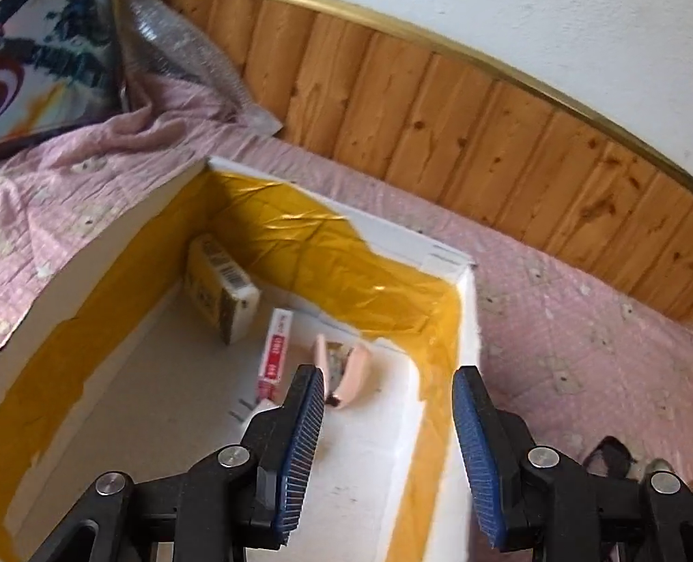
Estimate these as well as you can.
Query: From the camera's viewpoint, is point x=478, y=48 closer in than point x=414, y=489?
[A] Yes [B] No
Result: B
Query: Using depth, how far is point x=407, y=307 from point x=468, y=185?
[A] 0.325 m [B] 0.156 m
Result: A
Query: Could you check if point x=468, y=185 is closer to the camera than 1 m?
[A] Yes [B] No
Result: A
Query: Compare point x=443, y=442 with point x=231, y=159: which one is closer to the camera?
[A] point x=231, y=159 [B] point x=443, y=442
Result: B
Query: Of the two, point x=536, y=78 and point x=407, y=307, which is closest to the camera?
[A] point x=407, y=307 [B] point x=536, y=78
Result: A
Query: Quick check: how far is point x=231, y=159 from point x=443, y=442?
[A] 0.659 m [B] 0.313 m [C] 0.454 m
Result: C
